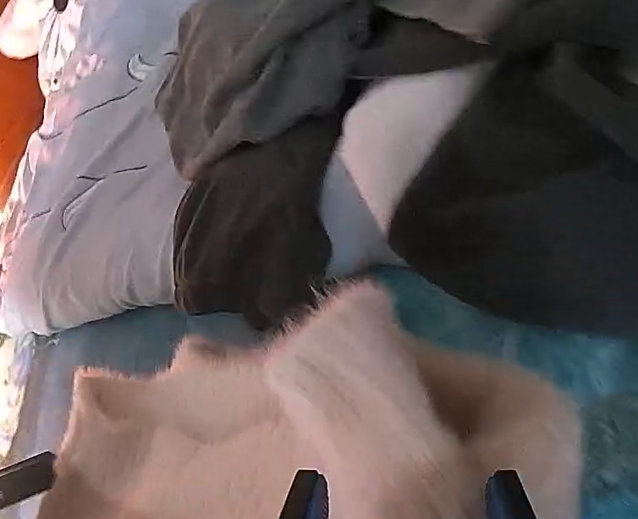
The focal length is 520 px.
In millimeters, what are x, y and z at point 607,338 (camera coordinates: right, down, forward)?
(111, 28, 176)

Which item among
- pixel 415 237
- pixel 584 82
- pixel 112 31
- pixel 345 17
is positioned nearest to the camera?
pixel 584 82

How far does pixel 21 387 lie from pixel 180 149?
17.21 inches

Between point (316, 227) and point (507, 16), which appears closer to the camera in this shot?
point (507, 16)

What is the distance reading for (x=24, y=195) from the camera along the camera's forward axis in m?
0.69

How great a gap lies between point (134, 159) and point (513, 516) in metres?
0.43

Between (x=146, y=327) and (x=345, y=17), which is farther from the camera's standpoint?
(x=146, y=327)

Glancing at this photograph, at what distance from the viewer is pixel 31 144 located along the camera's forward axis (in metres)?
0.79

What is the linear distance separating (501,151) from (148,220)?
26.6cm

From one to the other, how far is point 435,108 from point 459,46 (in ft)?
0.10

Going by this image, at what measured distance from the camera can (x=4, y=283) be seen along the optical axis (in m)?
0.56

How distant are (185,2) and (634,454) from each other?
715 millimetres

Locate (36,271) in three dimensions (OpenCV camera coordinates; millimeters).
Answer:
(-306, 0, 499)

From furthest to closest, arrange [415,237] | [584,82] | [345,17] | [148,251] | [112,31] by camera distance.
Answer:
[112,31], [148,251], [345,17], [415,237], [584,82]

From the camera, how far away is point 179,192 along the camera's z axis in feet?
1.16

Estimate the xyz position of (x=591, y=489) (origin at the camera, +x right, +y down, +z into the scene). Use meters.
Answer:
(0.098, 0.082, 0.155)

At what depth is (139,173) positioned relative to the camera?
1.357 feet

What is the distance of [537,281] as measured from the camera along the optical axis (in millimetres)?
180

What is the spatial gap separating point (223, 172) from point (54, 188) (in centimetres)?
37.4

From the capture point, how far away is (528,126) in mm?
189

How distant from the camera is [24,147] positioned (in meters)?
1.03

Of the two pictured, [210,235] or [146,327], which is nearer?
[210,235]

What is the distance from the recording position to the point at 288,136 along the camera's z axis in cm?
26.9
